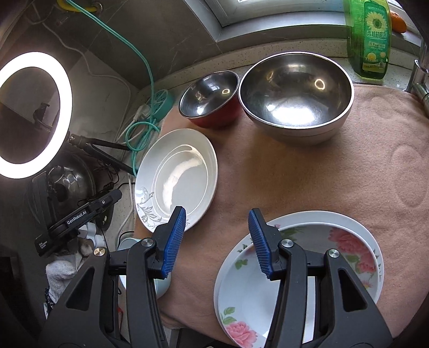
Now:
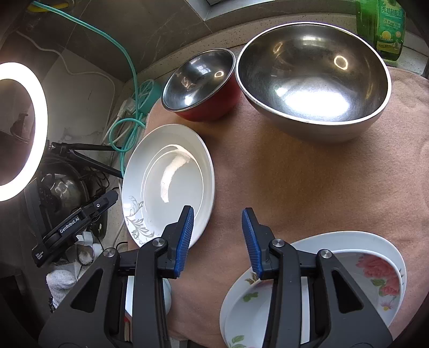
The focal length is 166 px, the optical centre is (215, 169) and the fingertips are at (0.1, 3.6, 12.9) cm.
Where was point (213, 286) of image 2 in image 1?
[209, 263]
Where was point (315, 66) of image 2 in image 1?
[299, 88]
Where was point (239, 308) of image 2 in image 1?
[230, 277]
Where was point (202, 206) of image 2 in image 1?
[206, 194]
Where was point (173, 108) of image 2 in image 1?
[188, 115]
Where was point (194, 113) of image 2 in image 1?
[204, 121]
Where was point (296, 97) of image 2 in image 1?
[282, 111]
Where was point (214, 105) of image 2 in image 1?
[220, 116]
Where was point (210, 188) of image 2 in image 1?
[213, 181]
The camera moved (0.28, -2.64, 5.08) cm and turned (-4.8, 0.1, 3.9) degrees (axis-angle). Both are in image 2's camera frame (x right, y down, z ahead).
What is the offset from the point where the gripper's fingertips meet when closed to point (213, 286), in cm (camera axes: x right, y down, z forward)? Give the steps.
Match in image 1: (209, 263)
Lens distortion: too large to triangulate
Depth ≈ 16.3 cm
Right of the camera ≈ -0.3 cm
Down from the camera ≈ 14.1 cm
From the fingertips = (right, down, depth) − fingertips = (-0.3, 14.1, 16.3) − (0.1, 3.6, 12.9) = (-0.4, 10.5, 3.4) cm
Between the fingers? no
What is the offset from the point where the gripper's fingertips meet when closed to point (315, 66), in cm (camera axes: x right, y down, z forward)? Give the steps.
Match in image 1: (299, 88)
Lens distortion: too large to triangulate
Depth ≈ 12.5 cm
Right of the camera ≈ 10.6 cm
Down from the camera ≈ -10.8 cm
From the fingertips = (right, down, depth) − fingertips = (10.6, -10.8, 12.5) − (0.1, 3.6, 12.9) = (10.5, -14.4, -0.4) cm
Between the fingers? no
